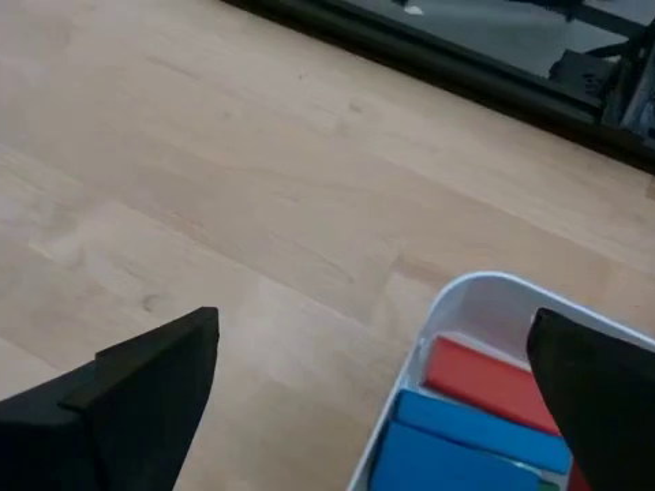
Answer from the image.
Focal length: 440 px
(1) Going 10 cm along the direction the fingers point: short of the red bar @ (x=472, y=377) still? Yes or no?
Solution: No.
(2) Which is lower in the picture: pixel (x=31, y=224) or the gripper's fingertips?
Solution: The gripper's fingertips.
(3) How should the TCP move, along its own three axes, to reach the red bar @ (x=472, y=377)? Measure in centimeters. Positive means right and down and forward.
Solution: (5.4, 7.5, 7.8)
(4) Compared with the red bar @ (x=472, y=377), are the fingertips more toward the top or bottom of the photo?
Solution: Top.
